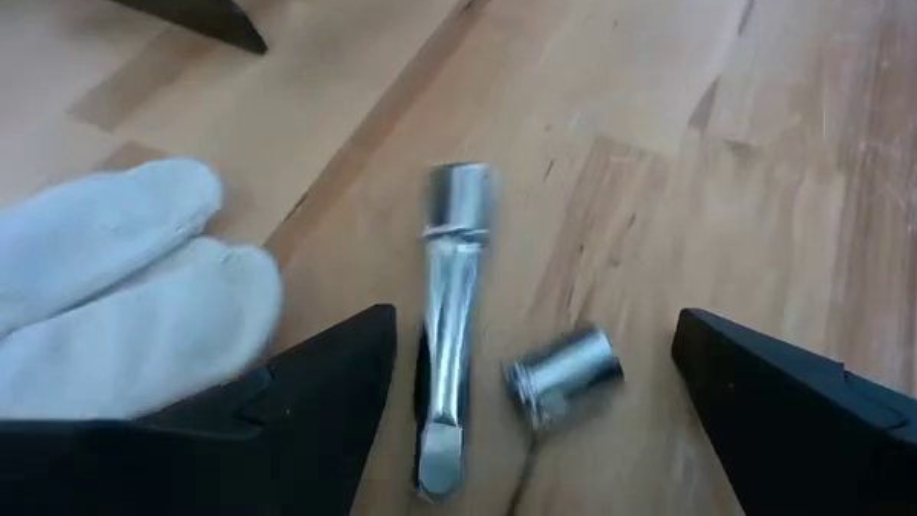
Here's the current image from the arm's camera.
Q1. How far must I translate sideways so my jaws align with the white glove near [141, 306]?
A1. 8.8 cm to the left

